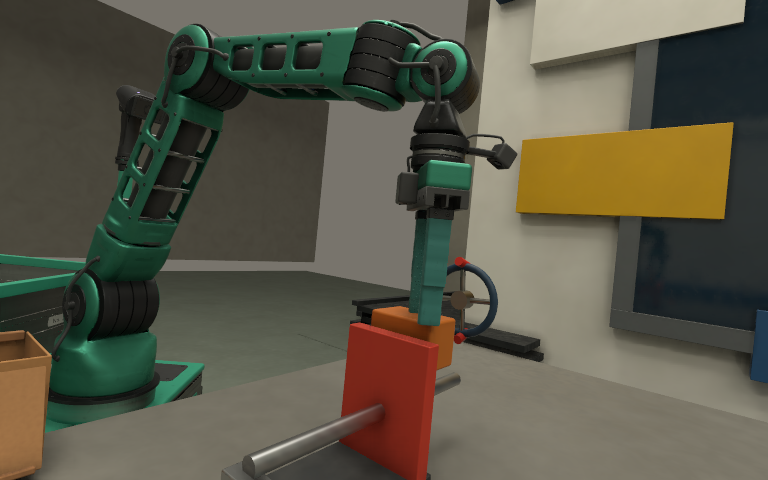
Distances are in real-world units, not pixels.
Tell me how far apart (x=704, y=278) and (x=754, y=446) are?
0.862m

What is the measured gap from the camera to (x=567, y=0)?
1.671 meters

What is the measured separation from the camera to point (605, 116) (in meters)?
1.610

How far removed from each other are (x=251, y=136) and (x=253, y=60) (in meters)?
13.056

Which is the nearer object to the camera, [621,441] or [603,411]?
[621,441]

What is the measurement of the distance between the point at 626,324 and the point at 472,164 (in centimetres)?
619.7

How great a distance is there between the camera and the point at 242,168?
12.467 m

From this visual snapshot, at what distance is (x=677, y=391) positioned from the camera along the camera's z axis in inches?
55.73

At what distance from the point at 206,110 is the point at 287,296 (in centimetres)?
639.2

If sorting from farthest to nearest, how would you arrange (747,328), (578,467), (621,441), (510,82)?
(510,82) > (747,328) > (621,441) > (578,467)

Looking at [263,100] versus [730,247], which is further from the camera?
[263,100]

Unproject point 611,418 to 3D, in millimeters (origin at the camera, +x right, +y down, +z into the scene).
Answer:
(405, 318, 715)

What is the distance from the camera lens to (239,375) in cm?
302.5

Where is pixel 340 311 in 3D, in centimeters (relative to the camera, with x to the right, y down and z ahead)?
(-64.1, 105.4, 591.8)

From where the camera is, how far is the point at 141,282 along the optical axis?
739 mm

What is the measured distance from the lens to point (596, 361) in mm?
1580

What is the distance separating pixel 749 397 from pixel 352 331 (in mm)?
1512

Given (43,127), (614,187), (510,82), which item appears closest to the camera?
(614,187)

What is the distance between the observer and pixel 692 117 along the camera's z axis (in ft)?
4.571

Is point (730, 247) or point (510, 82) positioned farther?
point (510, 82)

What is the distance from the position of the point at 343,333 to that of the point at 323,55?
170.61 inches

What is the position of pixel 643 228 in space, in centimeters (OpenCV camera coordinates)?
(94.7, -4.2, 146.5)

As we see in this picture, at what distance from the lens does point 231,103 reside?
0.663 meters
